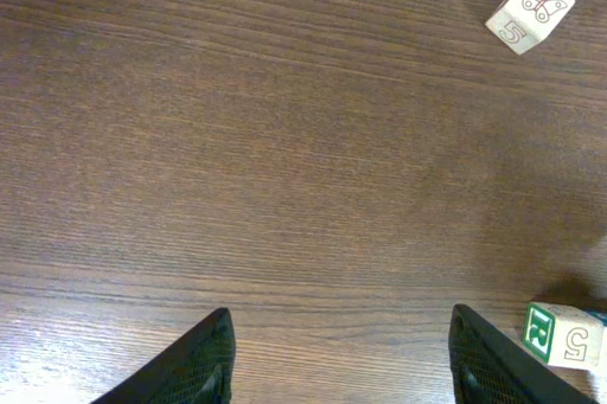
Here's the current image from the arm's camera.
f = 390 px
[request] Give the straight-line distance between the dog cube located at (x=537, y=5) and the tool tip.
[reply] Looks like 21.7 cm.
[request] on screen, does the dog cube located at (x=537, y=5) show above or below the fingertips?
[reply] In the picture, the dog cube located at (x=537, y=5) is above the fingertips.
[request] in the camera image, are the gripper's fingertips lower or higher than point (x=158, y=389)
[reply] The gripper's fingertips are higher in the camera image.
